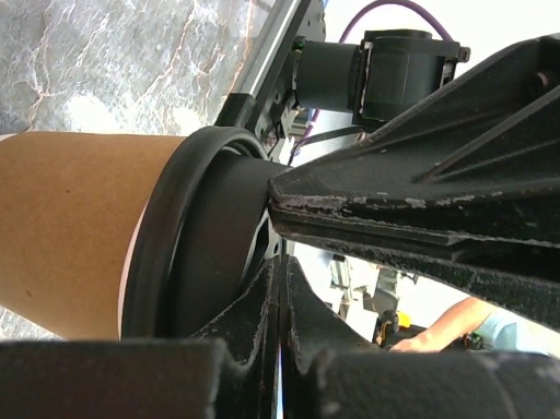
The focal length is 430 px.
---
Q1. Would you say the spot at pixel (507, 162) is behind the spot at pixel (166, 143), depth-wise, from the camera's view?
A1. No.

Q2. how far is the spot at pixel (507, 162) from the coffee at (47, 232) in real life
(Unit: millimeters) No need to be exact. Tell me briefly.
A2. The distance is about 111 mm.

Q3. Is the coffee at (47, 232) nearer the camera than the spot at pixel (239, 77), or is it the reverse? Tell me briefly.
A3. The coffee at (47, 232) is the nearer one.

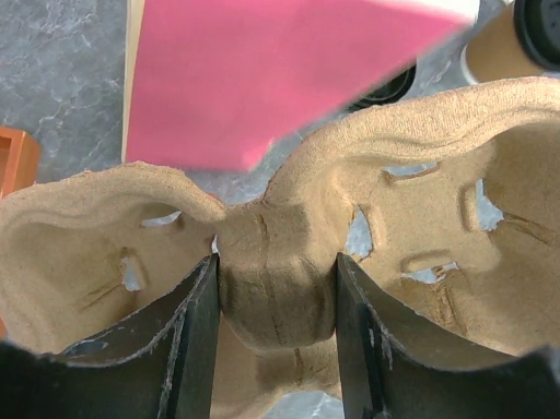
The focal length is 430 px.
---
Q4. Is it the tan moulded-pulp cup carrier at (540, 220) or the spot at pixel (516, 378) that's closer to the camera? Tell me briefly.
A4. That would be the spot at pixel (516, 378).

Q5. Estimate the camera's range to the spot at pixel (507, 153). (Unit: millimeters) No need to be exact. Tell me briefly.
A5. Close to 138 mm.

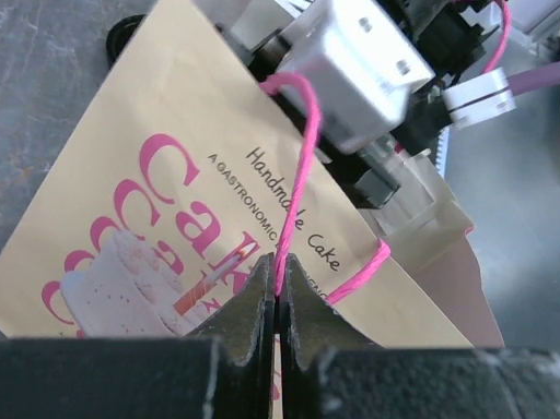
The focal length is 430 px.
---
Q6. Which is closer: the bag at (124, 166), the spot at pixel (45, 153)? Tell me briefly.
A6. The bag at (124, 166) is closer to the camera.

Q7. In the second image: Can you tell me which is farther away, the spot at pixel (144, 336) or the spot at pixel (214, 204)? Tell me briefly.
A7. Farther: the spot at pixel (214, 204)

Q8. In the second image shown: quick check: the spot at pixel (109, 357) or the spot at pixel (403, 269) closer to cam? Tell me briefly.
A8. That would be the spot at pixel (109, 357).

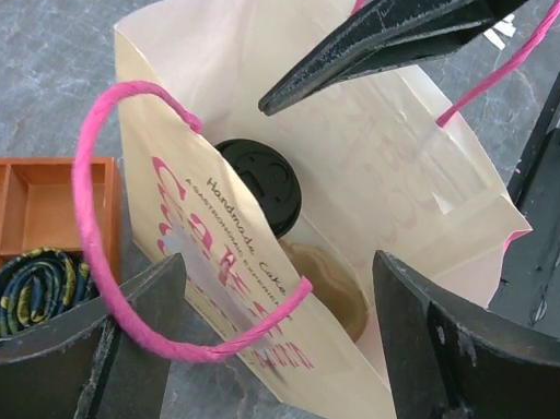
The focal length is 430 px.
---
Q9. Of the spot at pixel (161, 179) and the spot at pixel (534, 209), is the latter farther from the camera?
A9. Yes.

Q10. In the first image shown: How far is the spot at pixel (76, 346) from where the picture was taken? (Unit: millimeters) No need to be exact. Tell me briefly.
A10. Its depth is about 34 mm.

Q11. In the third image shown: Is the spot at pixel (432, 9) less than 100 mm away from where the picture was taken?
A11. No.

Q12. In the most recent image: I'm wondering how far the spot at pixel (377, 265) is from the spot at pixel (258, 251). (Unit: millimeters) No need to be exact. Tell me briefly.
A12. 55 mm or so.

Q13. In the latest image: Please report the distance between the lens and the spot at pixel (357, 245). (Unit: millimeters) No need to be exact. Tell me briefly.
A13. It's 366 mm away.

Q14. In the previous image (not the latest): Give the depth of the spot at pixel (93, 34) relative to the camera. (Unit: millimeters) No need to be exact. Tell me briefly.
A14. I'd estimate 479 mm.

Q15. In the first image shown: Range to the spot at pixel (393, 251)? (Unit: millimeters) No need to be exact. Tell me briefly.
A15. Around 95 mm.

